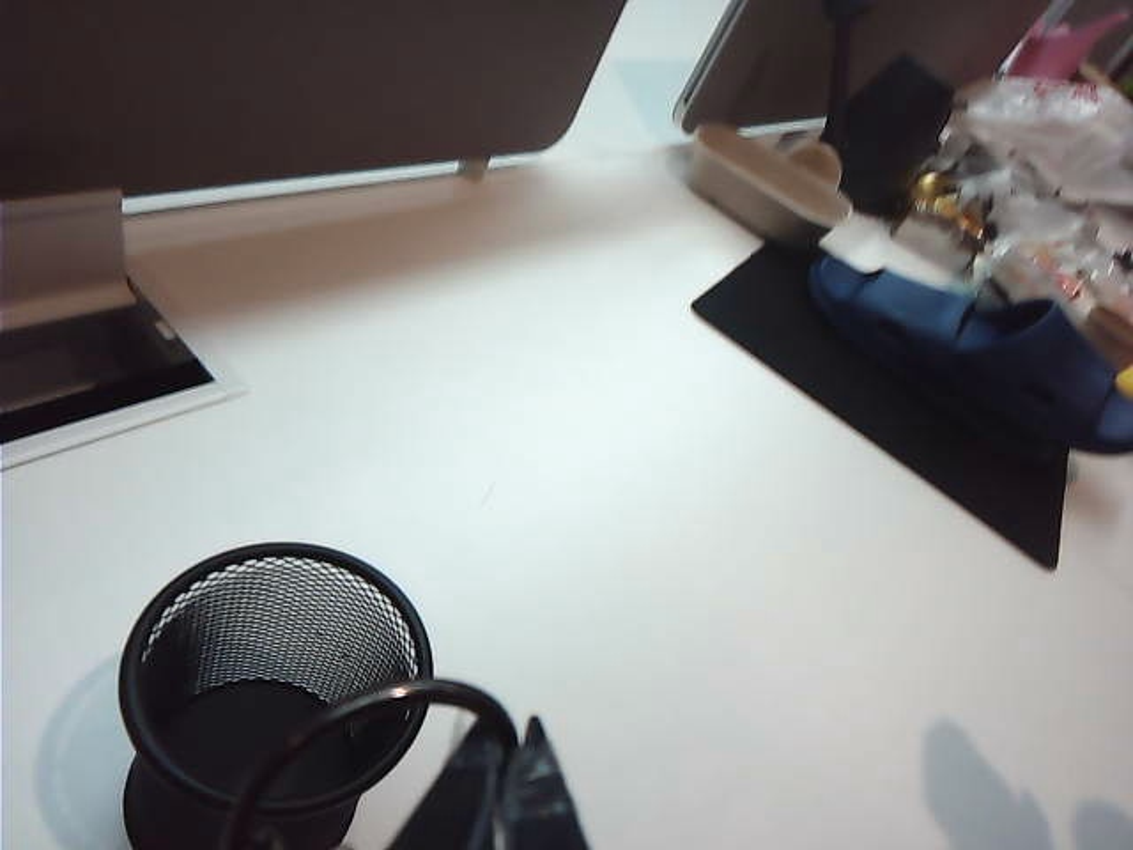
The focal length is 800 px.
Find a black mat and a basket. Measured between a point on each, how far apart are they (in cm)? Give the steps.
Black mat: at (886, 417), depth ≈ 70.0 cm
Basket: at (275, 680), depth ≈ 33.5 cm
Difference across the image ≈ 40.8 cm
Depth difference = 70.0 - 33.5 = 36.5 cm
Total distance = sqrt(difference across the image^2 + depth difference^2) = sqrt(40.8^2 + 36.5^2) = 54.7 cm
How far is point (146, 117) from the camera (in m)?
0.445
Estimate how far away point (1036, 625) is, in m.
0.583
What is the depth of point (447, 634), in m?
0.390
